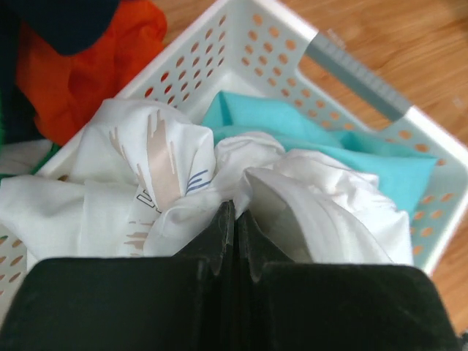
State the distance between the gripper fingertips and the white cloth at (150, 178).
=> Looks like 4.7 cm.
